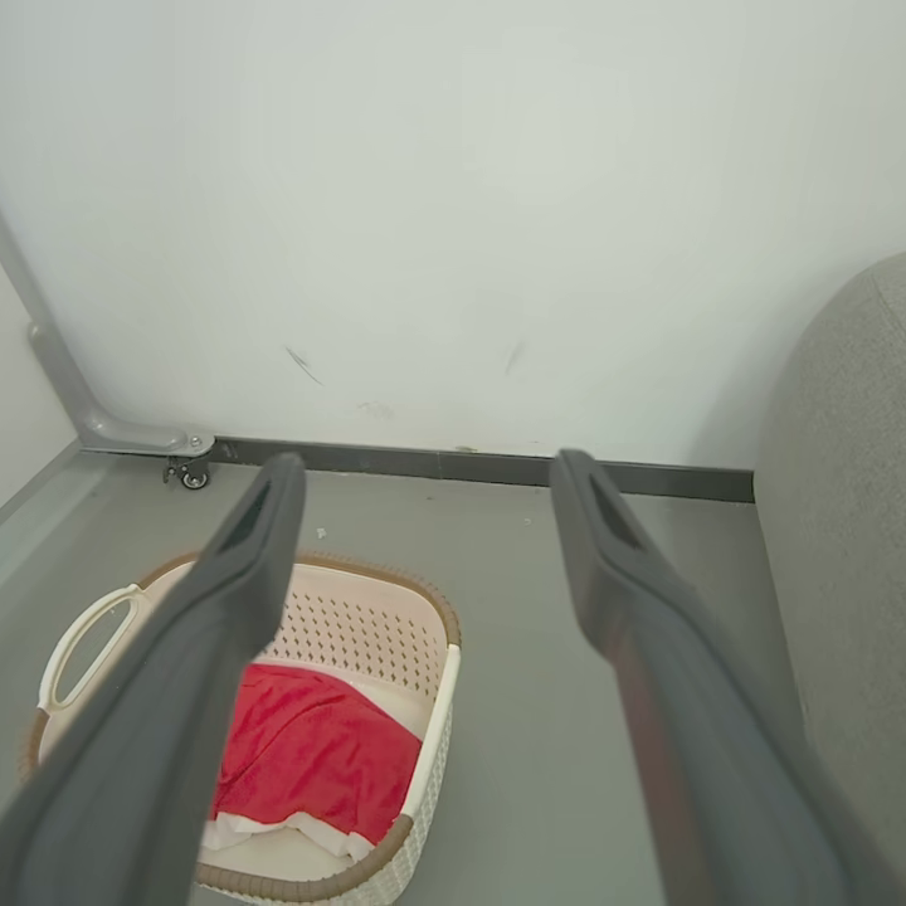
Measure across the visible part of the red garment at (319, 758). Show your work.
Physical span ~ 10.7 cm
Edges: (307, 813), (338, 680)
Span in pixels = sqrt((338 - 307)**2 + (813 - 680)**2) = 137 px
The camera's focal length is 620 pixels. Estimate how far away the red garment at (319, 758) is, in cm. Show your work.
Depth = focal length * physical span / span in pixels = 620 * 10.7 / 137 = 48.4 cm
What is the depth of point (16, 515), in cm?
77.0
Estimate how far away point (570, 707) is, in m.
0.55
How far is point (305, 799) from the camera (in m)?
0.48
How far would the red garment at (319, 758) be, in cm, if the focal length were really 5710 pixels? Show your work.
Depth = focal length * physical span / span in pixels = 5710 * 10.7 / 137 = 446.0 cm
